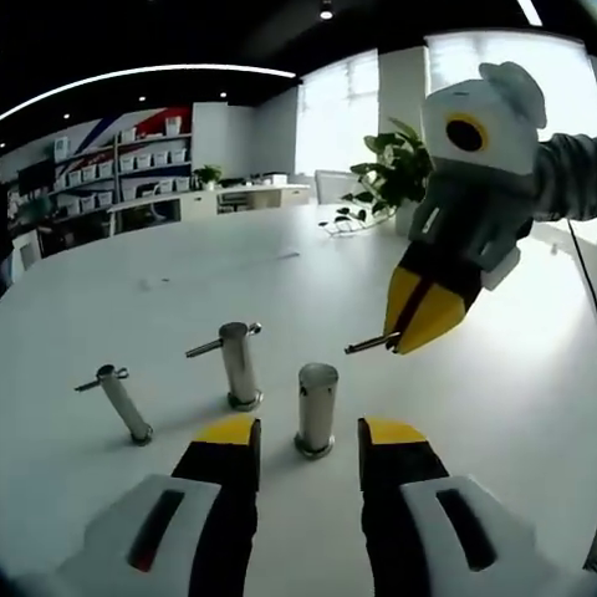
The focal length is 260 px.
1. width of the short upright silver metal pin at pixel (317, 403), in centimetres? Answer in a sentence.
The width across the short upright silver metal pin at pixel (317, 403) works out to 1.9 centimeters.
2. What's the distance from my viewpoint to the short upright silver metal pin at pixel (317, 403), in centimetres? Answer in a sentence.
Seen from the camera, the short upright silver metal pin at pixel (317, 403) lies at a depth of 12.7 centimeters.
